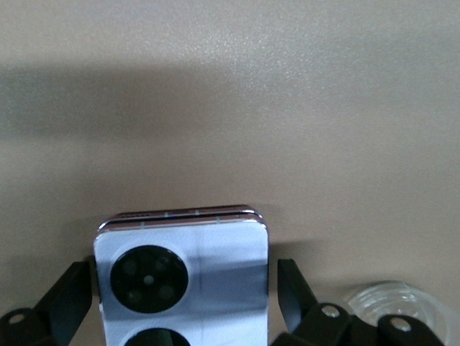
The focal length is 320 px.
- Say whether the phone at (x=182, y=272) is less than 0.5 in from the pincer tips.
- no
